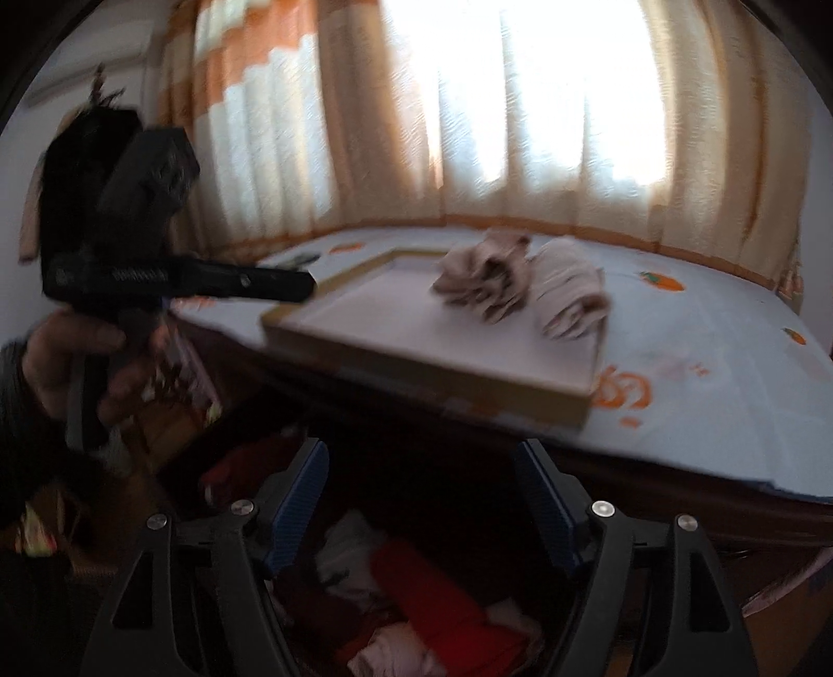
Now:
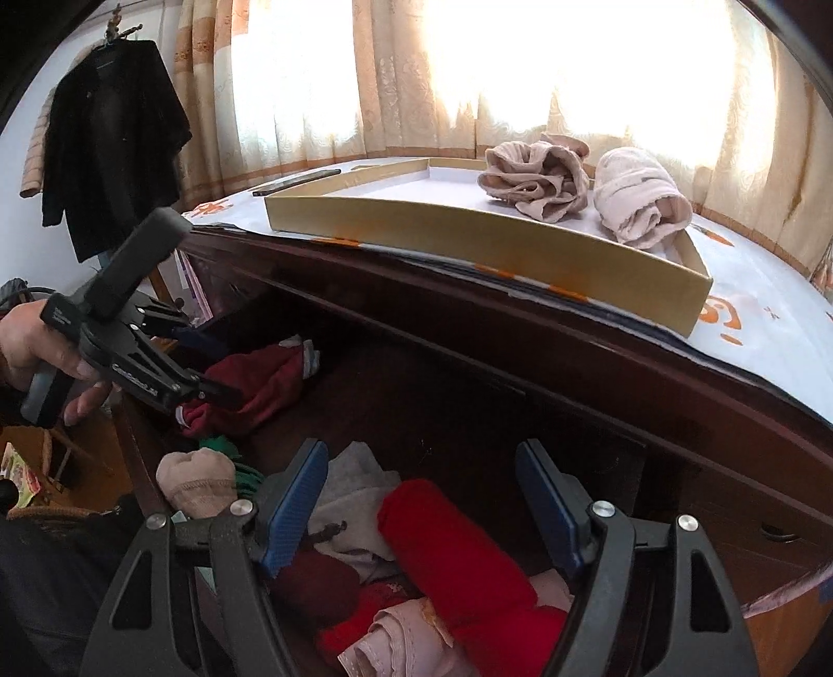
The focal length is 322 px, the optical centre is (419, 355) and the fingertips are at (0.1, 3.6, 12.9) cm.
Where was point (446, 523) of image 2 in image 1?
[420, 567]
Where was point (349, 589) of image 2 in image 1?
[353, 618]
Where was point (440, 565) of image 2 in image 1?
[416, 596]
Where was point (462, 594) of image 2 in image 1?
[431, 615]
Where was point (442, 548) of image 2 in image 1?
[417, 585]
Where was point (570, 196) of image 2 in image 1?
[510, 293]
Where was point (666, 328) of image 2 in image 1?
[560, 428]
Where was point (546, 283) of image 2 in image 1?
[470, 402]
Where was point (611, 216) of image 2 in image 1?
[541, 314]
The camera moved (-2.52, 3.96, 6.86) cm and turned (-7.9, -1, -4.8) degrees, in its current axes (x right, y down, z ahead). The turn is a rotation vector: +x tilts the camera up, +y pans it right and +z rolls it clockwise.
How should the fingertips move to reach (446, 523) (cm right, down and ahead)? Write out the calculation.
In image 1: (420, 567)
Lens distortion: too large to triangulate
Estimated depth: about 18.2 cm
Right of the camera: about 1.7 cm
Down from the camera: about 10.6 cm
From the fingertips = (right, down, depth) - fingertips = (1.7, 10.6, 18.2) - (0.1, 3.6, 12.9) = (1.6, 7.0, 5.3) cm
Is that point where the fingertips would close? no
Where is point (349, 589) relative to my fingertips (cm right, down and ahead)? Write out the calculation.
In image 1: (353, 618)
Lens distortion: too large to triangulate
Estimated depth: about 17.1 cm
Right of the camera: about -4.7 cm
Down from the camera: about 15.8 cm
From the fingertips = (right, down, depth) - fingertips = (-4.7, 15.8, 17.1) - (0.1, 3.6, 12.9) = (-4.8, 12.2, 4.2) cm
Is that point where the fingertips would close? no
